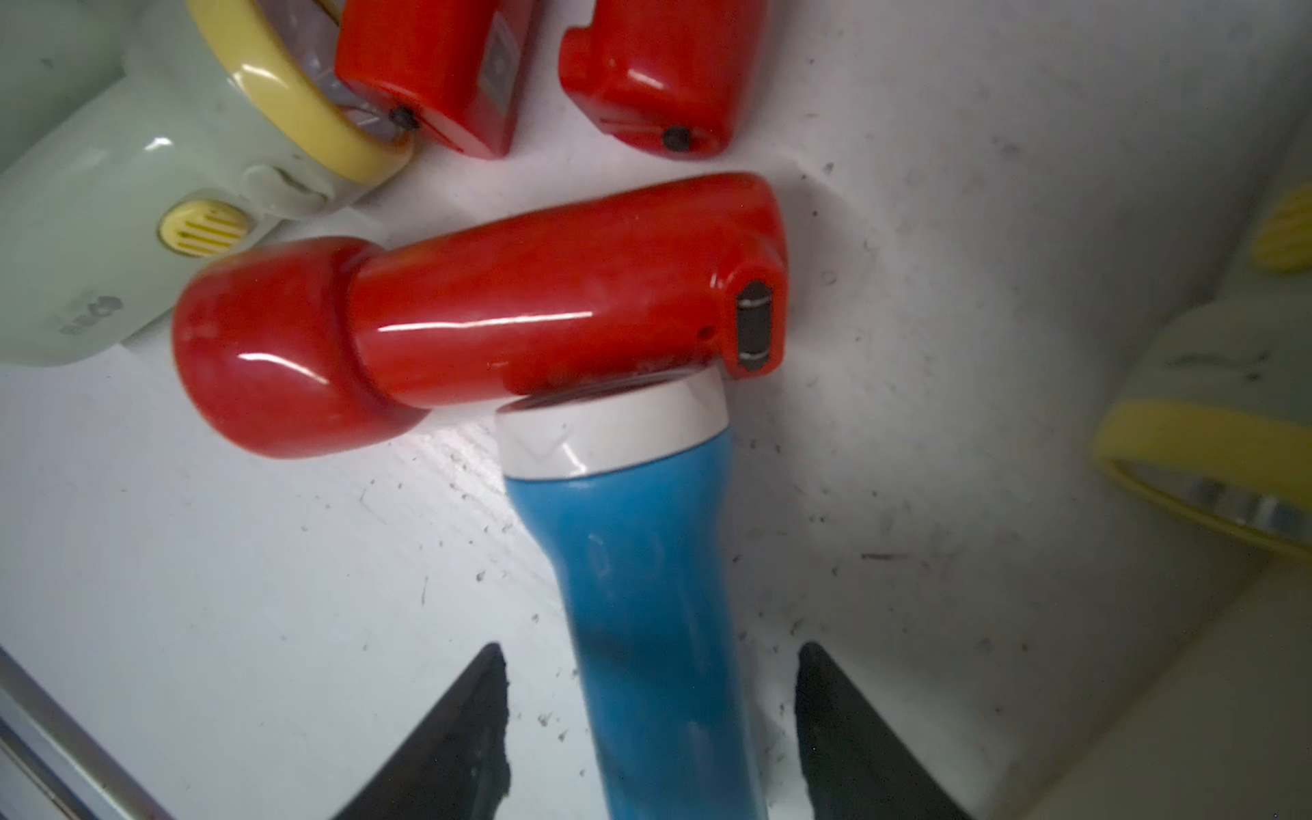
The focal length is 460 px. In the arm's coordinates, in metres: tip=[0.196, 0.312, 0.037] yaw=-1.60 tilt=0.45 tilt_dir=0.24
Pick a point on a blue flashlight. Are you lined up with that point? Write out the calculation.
Blue flashlight: pixel (638, 603)
Spot straight below the gripper: (655, 667)
Gap right in the image: about -0.001 m
Gap up in the image: about 0.016 m
Image right, in the arm's axes = (cos(yaw), sin(yaw)) = (cos(-1.60), sin(-1.60)) = (-0.029, -1.000)
Image up, in the arm's axes = (-sin(yaw), cos(yaw)) = (1.000, -0.029)
Move = gap right * image right + gap up * image up = -0.001 * (-0.029, -1.000) + 0.016 * (1.000, -0.029) = (0.016, 0.001) m
Target = tip + move = (0.196, 0.312) + (0.016, 0.001) = (0.212, 0.313) m
Distance to move = sqrt(0.016^2 + 0.001^2) = 0.016 m
Lined up (within 0.02 m)? 0.016 < 0.02, so yes
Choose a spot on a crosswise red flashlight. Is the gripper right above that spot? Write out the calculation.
Crosswise red flashlight: pixel (495, 311)
Spot straight below the gripper: (655, 667)
Gap right in the image: about -0.031 m
Gap up in the image: about 0.067 m
Image right, in the arm's axes = (cos(yaw), sin(yaw)) = (cos(-1.60), sin(-1.60)) = (-0.029, -1.000)
Image up, in the arm's axes = (-sin(yaw), cos(yaw)) = (1.000, -0.029)
Move = gap right * image right + gap up * image up = -0.031 * (-0.029, -1.000) + 0.067 * (1.000, -0.029) = (0.068, 0.029) m
Target = tip + move = (0.196, 0.312) + (0.068, 0.029) = (0.264, 0.341) m
Distance to move = sqrt(0.068^2 + 0.029^2) = 0.074 m
Lined up (within 0.02 m)? 0.074 >= 0.02, so no
